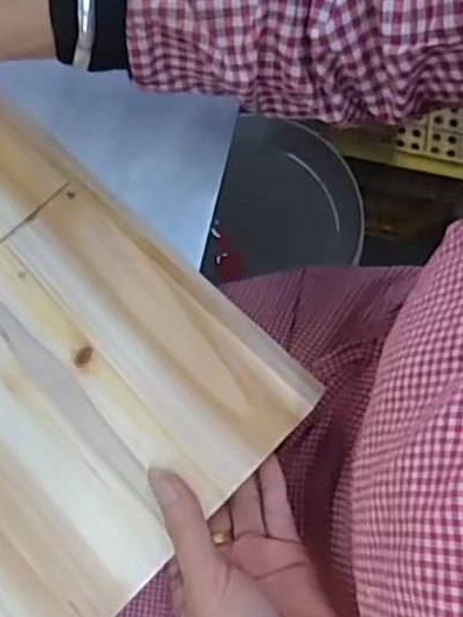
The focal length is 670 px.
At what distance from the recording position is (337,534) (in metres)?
0.448

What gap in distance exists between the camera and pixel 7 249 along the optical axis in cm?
39.6

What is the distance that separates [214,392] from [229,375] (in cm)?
1.3

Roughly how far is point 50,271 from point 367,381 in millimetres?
235

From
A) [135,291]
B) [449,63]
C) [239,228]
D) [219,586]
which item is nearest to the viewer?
[449,63]

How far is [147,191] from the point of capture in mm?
442

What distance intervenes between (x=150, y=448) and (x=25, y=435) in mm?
72

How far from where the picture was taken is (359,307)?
52.9 cm

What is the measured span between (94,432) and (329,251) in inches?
20.42

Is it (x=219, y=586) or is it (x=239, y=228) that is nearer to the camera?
(x=219, y=586)

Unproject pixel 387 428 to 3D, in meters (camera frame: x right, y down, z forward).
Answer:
(0.058, 0.045, 0.272)

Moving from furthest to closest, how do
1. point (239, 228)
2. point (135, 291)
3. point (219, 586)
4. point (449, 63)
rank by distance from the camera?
1. point (239, 228)
2. point (135, 291)
3. point (219, 586)
4. point (449, 63)

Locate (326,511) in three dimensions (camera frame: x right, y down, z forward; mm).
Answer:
(58, 127, 452)

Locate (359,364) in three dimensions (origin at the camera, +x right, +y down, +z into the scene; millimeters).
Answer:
(89, 37, 496)

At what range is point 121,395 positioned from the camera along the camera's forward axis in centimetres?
39.3

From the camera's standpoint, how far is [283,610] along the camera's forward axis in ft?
1.185

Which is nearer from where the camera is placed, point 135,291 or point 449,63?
point 449,63

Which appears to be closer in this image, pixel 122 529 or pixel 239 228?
pixel 122 529

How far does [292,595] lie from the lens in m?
0.375

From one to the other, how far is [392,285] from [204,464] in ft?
0.764

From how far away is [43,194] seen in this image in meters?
0.406

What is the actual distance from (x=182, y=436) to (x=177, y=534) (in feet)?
0.176

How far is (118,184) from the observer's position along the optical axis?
43.8cm
